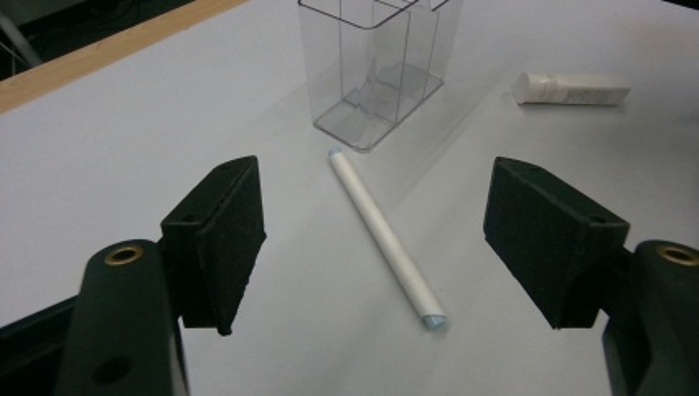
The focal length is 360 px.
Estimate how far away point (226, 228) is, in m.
0.080
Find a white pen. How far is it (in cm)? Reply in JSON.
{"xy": [406, 271], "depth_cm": 21.2}
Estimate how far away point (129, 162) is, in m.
0.283
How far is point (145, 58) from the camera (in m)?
0.375
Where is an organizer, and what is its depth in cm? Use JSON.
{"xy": [376, 43], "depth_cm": 21.6}
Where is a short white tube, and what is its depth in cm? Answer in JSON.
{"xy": [597, 89], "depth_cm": 30.2}
